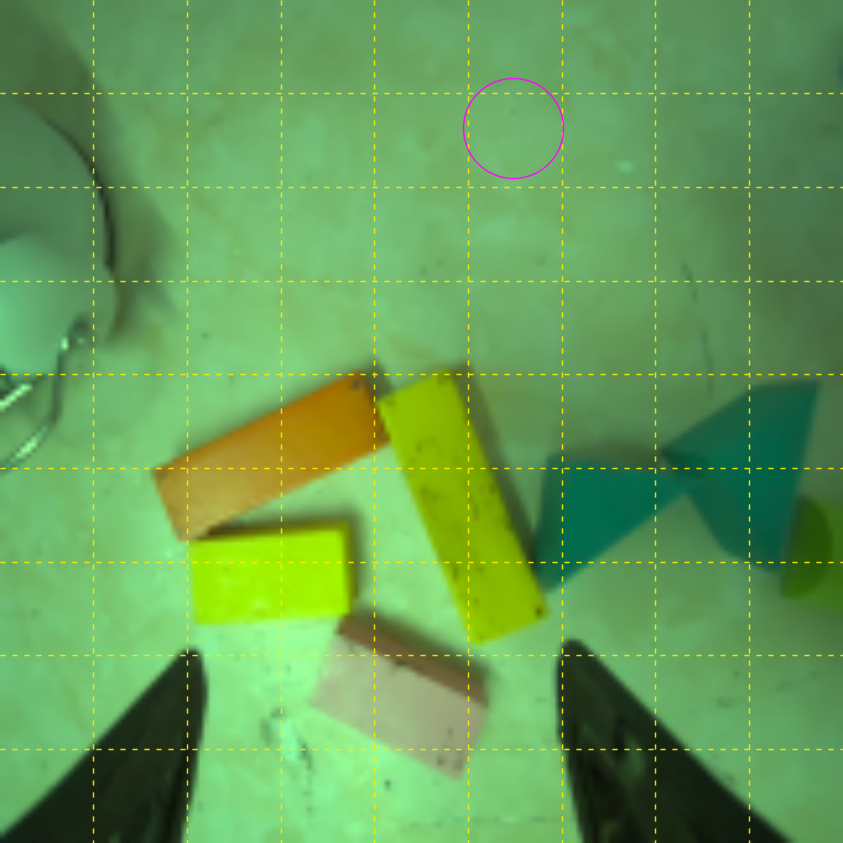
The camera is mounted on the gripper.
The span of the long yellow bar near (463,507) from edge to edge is 2.9 centimetres.
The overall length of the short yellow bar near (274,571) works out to 6.3 centimetres.
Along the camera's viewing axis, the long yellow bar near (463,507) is 17.0 centimetres out.
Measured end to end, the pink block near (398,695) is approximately 6.0 centimetres.
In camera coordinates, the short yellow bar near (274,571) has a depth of 17.7 centimetres.
